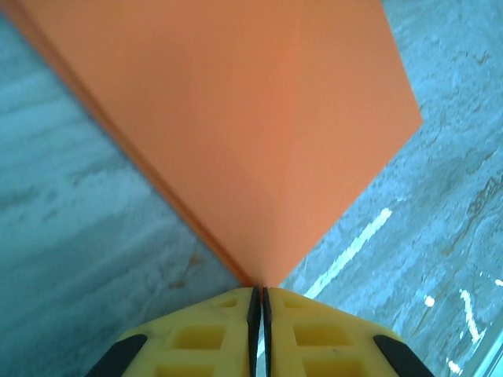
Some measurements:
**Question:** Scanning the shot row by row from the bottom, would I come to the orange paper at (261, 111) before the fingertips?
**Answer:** No.

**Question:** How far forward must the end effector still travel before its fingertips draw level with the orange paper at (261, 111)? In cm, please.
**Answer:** 1.7cm.

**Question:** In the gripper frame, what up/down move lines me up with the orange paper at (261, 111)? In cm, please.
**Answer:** 5.4cm up.

